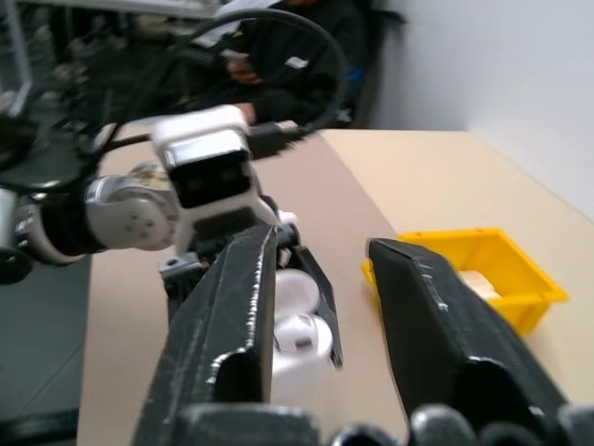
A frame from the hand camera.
Can you tell how much farther the camera is from the spot at pixel [484, 281] than from the spot at pixel [233, 300]? I need it in cm. Digits only. -> 41.5
Please tell me whether the spot at pixel [115, 184] or the spot at pixel [270, 217] is farther from the camera. -> spot at pixel [115, 184]
How far apart, point to point, are the spot at pixel [270, 217] and the spot at pixel [219, 220]? I need it in cm. Digits only. -> 2.9
Which is at less depth: the spot at pixel [510, 182] or the spot at pixel [421, 314]? -> spot at pixel [421, 314]
